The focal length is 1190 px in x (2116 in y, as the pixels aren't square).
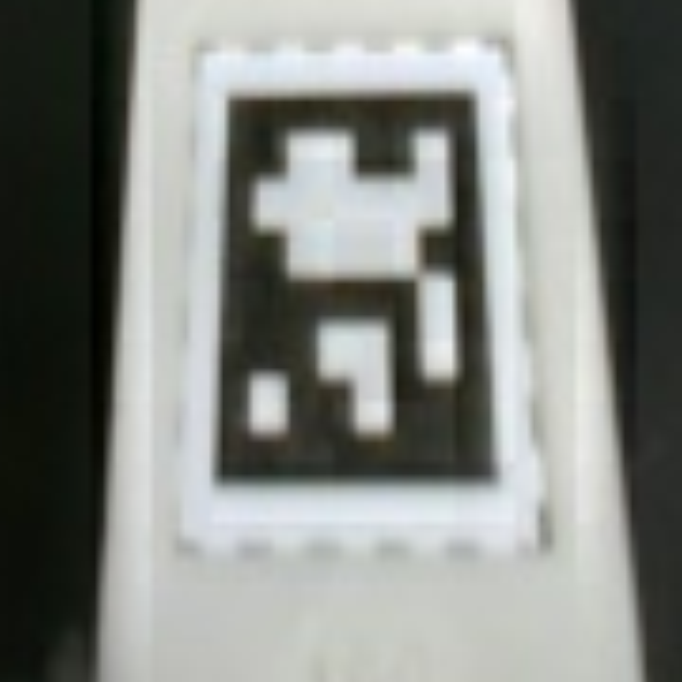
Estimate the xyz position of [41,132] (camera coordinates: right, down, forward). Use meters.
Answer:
(-0.035, -0.014, 0.137)

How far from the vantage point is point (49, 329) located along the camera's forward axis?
0.129 m

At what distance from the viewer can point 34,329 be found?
129 mm

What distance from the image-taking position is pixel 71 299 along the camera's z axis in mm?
130

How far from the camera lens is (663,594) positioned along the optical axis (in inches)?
4.67

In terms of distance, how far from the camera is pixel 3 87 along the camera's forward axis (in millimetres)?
139

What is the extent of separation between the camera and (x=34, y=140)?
0.137 meters

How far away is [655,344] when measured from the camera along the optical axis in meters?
0.127

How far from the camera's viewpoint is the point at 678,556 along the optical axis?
12.0cm

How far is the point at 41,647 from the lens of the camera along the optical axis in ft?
0.384

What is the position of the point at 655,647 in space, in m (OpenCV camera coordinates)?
(0.030, 0.016, 0.117)
